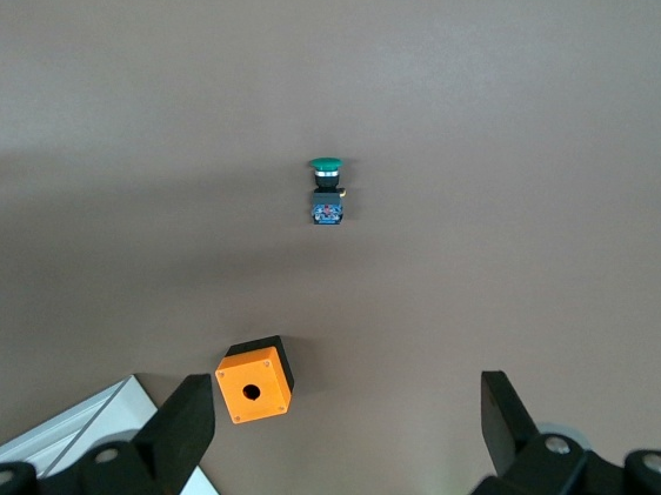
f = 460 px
What is the fingertip distance to the orange box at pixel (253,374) in metres? Just the number.
Answer: 0.445
